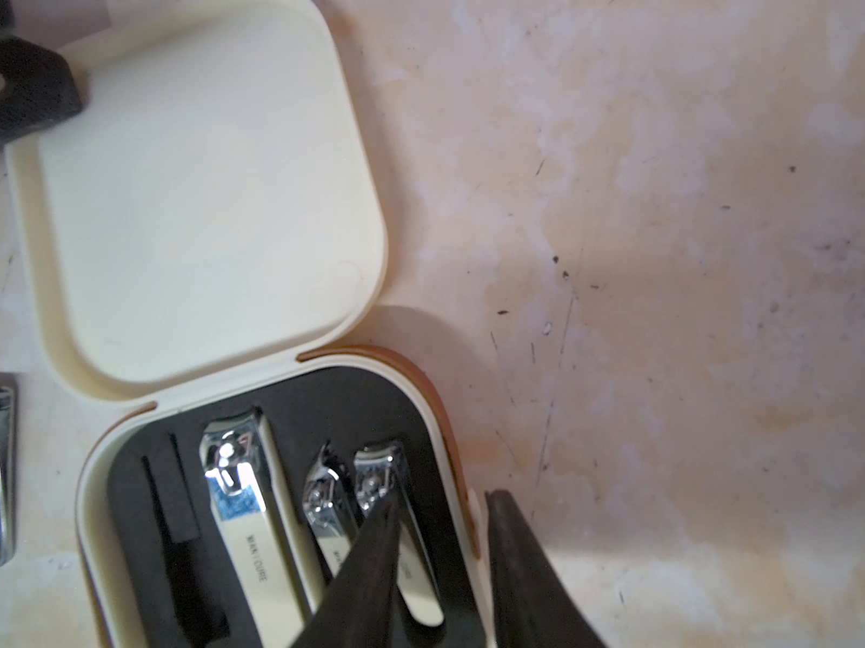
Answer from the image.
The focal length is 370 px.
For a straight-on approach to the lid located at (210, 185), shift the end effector 7.3 cm to the left and 7.2 cm up.
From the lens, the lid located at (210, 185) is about 11.5 cm away.
